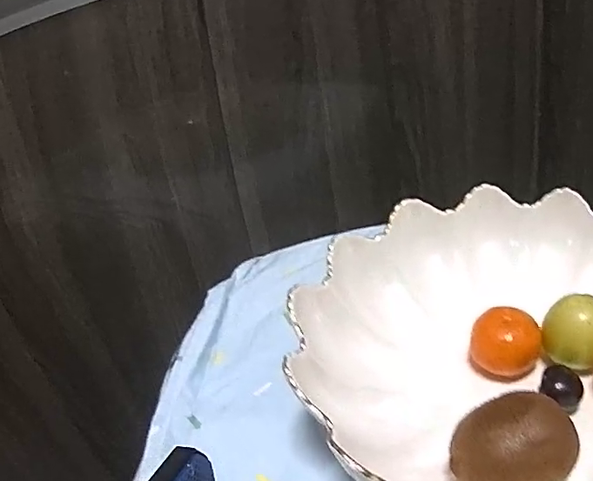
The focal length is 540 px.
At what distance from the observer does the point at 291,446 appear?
11.75 inches

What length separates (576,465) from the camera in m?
0.24

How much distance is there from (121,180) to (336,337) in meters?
0.27

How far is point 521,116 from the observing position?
0.67 meters

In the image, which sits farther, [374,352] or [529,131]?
[529,131]

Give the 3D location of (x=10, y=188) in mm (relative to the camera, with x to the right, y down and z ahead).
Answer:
(-260, -52, 433)

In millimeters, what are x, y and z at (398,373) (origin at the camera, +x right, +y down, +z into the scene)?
(63, 84, 326)

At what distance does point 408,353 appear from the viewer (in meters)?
0.34

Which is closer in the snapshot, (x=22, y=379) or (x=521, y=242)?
(x=521, y=242)

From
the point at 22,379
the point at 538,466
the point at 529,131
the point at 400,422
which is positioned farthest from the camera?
the point at 529,131

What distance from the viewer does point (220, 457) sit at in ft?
0.98

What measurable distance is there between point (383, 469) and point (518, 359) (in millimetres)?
112

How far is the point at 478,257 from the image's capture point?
37.8 cm

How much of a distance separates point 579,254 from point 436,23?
33.5 centimetres

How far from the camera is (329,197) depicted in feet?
1.93

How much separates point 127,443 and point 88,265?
0.23 meters

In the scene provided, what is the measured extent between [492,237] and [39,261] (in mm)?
401

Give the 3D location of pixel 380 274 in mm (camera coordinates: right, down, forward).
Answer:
(57, 23, 362)

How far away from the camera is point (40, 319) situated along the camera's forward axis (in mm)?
486

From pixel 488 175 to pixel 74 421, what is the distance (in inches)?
23.64

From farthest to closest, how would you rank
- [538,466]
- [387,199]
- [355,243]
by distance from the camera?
[387,199]
[355,243]
[538,466]

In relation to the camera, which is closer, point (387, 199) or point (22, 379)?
point (22, 379)

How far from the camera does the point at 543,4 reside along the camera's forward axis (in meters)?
0.61
